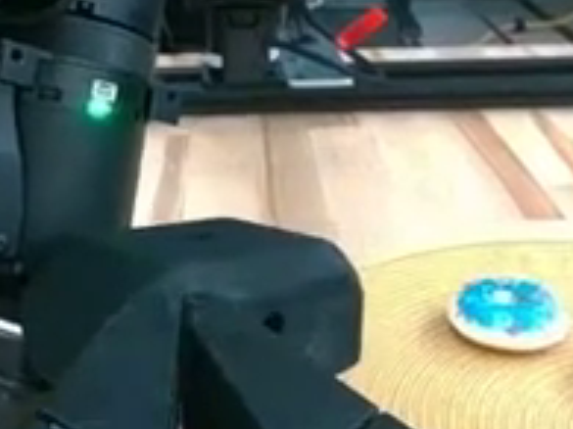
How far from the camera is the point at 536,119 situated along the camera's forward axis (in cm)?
75.5

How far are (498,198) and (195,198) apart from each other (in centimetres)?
18.3

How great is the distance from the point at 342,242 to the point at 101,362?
1.536 feet

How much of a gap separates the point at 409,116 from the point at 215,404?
0.690 meters

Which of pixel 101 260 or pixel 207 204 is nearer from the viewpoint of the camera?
pixel 101 260

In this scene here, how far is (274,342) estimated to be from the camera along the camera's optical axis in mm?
92

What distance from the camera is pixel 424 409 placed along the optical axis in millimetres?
401

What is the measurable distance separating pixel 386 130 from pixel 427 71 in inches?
4.39

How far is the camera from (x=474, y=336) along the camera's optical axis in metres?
0.442

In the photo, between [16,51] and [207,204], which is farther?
[207,204]

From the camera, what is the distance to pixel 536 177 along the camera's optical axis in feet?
2.114

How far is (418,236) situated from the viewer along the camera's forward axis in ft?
1.836

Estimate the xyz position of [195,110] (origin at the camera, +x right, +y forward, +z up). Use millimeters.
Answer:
(-74, 759, 83)

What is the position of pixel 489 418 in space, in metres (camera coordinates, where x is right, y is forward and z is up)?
(0.077, 0.399, -0.080)

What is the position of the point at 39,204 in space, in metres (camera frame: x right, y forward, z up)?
(-0.058, 0.218, 0.002)

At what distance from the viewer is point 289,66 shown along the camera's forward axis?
80.0cm

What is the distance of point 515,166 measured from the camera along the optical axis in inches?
26.02

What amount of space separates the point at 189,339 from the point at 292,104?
681mm

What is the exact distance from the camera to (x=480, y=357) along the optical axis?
0.441 m

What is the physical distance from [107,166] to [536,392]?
0.252m
